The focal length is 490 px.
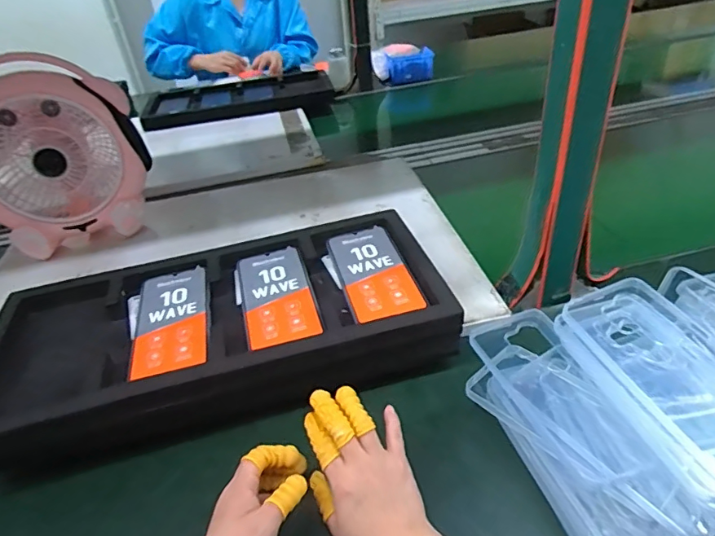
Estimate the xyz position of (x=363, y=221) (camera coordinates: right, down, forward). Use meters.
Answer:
(0.007, -0.060, 0.646)

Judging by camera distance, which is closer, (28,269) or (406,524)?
(406,524)

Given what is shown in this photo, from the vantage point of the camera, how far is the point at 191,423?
489 millimetres

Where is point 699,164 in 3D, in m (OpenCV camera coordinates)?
(1.381, -0.420, 2.009)

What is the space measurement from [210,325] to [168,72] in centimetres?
135.0

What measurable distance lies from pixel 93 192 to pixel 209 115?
0.469 metres

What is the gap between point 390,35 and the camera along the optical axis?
2.180 m

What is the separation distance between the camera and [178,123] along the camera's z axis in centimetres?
122.6

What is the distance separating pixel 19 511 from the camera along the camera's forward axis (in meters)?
0.467

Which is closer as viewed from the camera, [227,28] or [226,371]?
[226,371]

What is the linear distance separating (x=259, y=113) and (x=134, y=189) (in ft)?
1.714

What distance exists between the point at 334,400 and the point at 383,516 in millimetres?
100

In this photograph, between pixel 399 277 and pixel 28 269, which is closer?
pixel 399 277

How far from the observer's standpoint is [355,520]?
0.379m

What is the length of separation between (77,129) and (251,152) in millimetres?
357

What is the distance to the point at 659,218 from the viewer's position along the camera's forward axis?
7.027 feet

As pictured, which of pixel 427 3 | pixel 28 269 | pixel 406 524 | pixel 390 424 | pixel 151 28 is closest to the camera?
pixel 406 524

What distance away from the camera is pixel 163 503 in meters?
0.445

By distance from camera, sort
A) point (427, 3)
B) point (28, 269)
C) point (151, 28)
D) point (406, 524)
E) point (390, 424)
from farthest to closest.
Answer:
point (427, 3) → point (151, 28) → point (28, 269) → point (390, 424) → point (406, 524)

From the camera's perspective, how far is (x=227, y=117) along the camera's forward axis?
1.231m

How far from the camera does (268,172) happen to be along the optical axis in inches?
39.63

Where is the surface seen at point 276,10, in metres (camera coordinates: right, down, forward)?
(-0.266, -0.844, 1.623)

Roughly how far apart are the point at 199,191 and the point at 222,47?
2.912 ft
